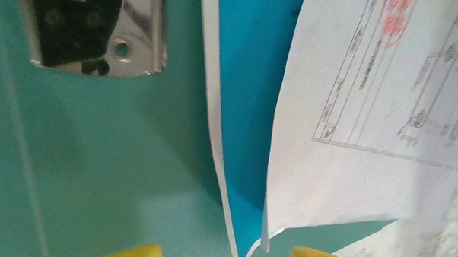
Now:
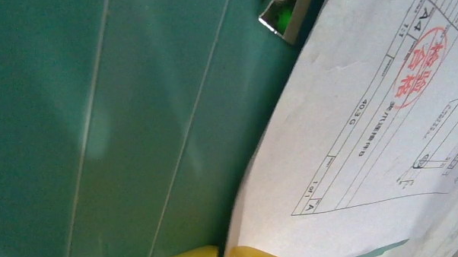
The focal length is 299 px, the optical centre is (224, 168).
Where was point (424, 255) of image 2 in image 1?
out of view
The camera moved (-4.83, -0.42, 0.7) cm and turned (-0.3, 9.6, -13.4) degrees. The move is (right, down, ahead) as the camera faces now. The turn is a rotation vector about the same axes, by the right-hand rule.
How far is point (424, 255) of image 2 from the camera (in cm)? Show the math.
Match in image 1: out of view, so can't triangulate
Estimated depth ≈ 33.9 cm
